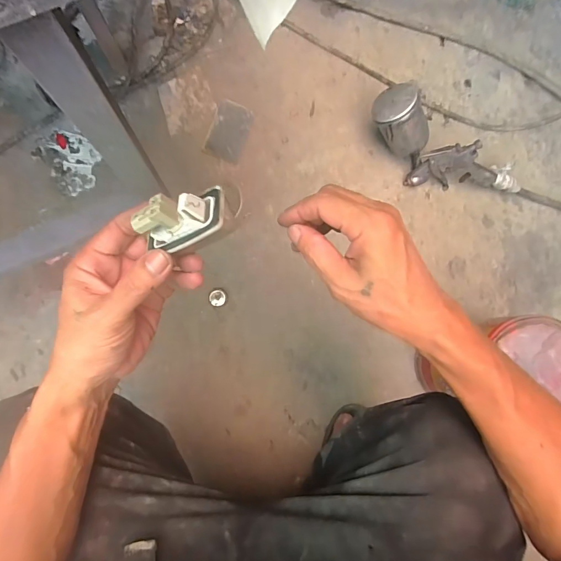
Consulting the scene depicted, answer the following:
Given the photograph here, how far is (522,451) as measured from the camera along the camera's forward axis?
0.25 m

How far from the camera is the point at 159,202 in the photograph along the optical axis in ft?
0.73

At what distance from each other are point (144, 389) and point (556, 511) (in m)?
0.62

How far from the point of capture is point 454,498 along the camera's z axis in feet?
0.90

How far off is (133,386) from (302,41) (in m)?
0.75

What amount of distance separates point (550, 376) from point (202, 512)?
46.7 centimetres

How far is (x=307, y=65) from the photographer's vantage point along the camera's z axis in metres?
0.75

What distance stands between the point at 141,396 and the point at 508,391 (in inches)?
23.95

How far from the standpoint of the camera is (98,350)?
0.803 ft

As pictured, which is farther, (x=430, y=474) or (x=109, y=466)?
(x=109, y=466)

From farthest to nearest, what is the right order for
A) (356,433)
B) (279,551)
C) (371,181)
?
(371,181) > (356,433) > (279,551)

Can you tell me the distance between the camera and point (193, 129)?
72.8 cm

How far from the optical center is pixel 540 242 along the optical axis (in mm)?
733

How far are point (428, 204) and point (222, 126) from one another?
1.429 ft

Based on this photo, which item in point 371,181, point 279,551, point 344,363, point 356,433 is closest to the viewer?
point 279,551

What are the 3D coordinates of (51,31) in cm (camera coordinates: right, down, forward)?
(-10.8, -11.7, 17.5)

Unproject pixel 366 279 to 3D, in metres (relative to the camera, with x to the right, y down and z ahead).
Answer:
(0.058, -0.001, 0.253)

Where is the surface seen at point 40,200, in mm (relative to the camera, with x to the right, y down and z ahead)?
(-460, -153, 710)

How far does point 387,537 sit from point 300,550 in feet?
0.25

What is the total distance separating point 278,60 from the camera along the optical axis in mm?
747

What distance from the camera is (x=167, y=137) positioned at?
0.72 m

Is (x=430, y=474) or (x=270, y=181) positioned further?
(x=270, y=181)
